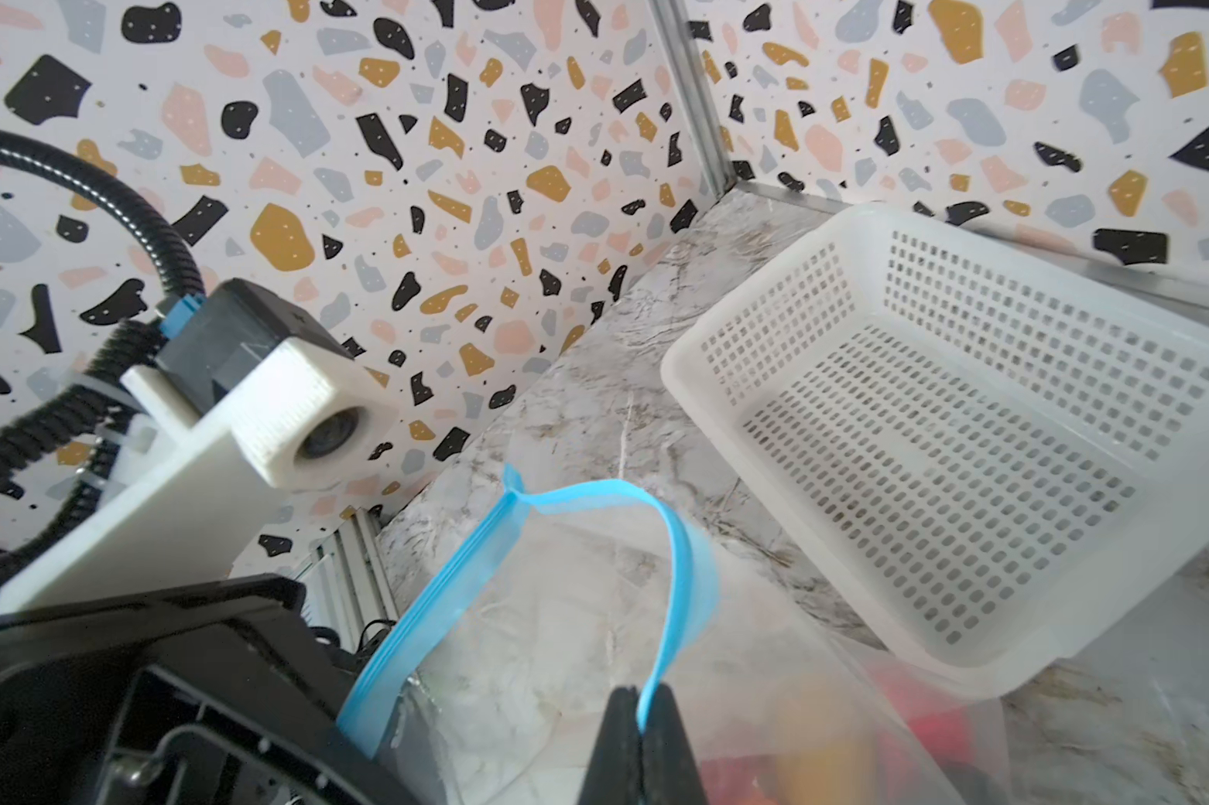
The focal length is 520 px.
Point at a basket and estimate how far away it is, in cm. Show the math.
Location: (995, 434)
Edge pixels: (840, 214), (1159, 584)
Size in the image = √((1159 − 840)² + (584 − 214)²) = 489 px
True size ≈ 37.1 cm
Distance from the camera = focal length × true size / size in the image = 520 × 37.1 / 489 = 39.5 cm
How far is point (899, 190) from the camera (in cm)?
62.2
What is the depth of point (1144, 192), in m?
0.441
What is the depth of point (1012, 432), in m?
0.425
